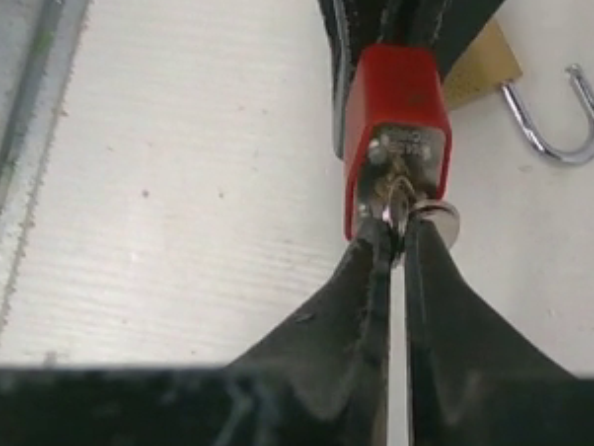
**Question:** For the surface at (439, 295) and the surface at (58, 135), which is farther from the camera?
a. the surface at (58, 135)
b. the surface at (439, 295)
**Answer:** a

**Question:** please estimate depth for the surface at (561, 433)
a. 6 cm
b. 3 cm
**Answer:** b

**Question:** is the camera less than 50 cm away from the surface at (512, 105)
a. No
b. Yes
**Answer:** b

